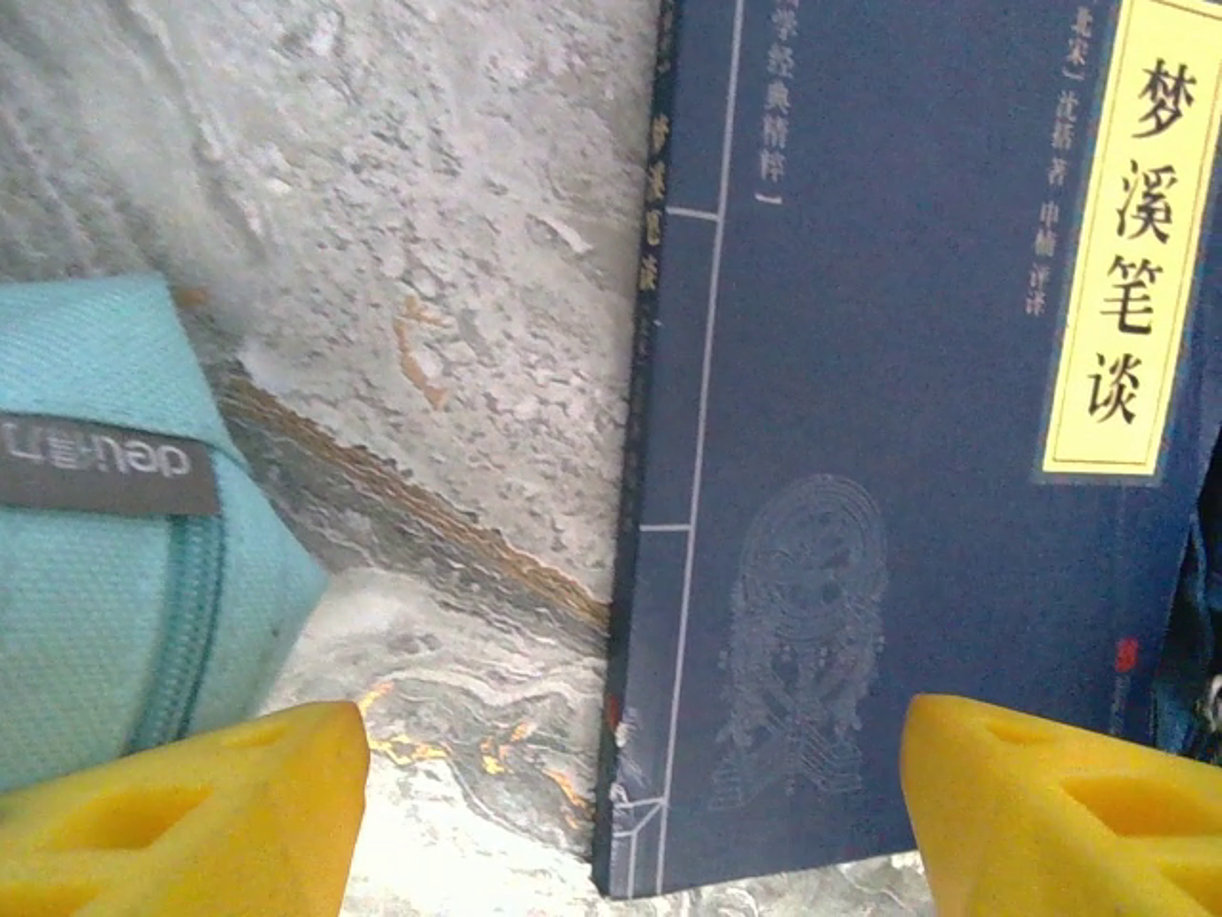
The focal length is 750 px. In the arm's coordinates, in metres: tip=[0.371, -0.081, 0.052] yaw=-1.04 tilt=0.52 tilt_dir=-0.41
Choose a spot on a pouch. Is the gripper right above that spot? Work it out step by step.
Pouch: at (115, 554)
Going straight down, the gripper lands at: (541, 639)
Offset right in the image ≈ -0.053 m
Offset up in the image ≈ 0.029 m
Image right, in the arm's axes = (cos(yaw), sin(yaw)) = (cos(-1.04), sin(-1.04)) = (0.506, -0.862)
Image up, in the arm's axes = (-sin(yaw), cos(yaw)) = (0.862, 0.506)
Move = offset right * image right + offset up * image up = -0.053 * (0.506, -0.862) + 0.029 * (0.862, 0.506) = (-0.002, 0.060) m
New position = tip + move = (0.371, -0.081) + (-0.002, 0.060) = (0.369, -0.021) m
Length of the move = sqrt((-0.002)^2 + 0.060^2) = 0.060 m
Lined up (within 0.02 m)? 0.060 >= 0.02, so no
